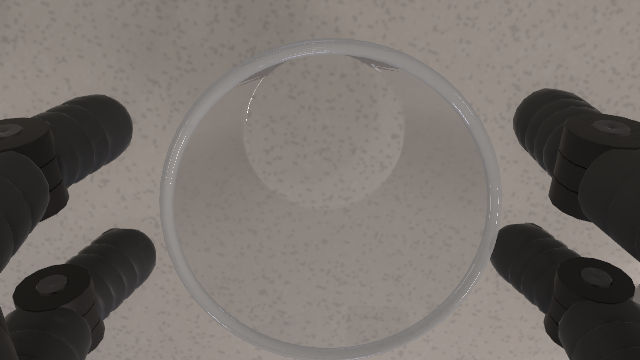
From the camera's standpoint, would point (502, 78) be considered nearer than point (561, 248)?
No

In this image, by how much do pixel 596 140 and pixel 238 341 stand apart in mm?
185

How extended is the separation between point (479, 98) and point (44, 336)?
0.549 feet

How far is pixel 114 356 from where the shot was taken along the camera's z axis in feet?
0.80

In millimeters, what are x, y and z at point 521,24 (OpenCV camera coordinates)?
(75, -58, 203)

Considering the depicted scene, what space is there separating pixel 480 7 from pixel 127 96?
13.7 cm

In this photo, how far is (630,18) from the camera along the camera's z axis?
20.3 cm

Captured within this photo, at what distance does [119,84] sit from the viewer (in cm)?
20.8

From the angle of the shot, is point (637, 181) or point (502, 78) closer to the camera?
point (637, 181)

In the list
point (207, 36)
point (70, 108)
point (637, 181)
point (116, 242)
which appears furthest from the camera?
point (207, 36)

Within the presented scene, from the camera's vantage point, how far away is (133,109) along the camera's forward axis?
0.21m

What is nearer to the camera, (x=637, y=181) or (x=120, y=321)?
(x=637, y=181)

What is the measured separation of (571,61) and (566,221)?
0.215ft

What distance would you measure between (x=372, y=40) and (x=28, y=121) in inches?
5.12

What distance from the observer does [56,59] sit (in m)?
0.20

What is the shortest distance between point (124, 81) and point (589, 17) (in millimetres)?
176

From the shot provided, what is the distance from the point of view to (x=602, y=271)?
12.3 cm

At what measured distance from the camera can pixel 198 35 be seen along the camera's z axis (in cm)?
20.3

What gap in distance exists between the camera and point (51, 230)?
225 millimetres

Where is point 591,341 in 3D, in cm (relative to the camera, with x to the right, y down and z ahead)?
(5.4, 3.2, 10.9)

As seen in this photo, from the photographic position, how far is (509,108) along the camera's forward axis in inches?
8.35

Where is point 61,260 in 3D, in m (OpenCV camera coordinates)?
(-0.108, 0.034, 0.229)

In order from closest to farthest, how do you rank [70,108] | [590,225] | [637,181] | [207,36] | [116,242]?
[637,181] → [70,108] → [116,242] → [207,36] → [590,225]
